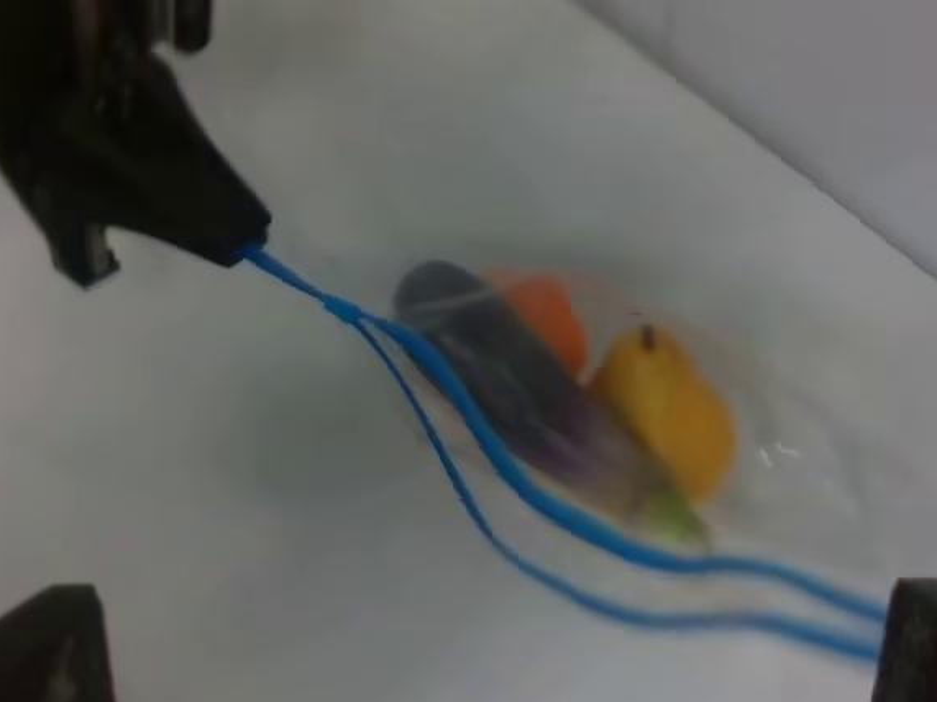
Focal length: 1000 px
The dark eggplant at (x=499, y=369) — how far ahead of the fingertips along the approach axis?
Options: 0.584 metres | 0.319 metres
0.319 metres
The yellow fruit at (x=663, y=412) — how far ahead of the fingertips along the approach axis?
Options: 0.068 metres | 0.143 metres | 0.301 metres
0.301 metres
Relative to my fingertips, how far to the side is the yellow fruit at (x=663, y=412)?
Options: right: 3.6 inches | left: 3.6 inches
right: 3.6 inches
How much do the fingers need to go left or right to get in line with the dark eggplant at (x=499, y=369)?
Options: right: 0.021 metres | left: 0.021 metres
right: 0.021 metres
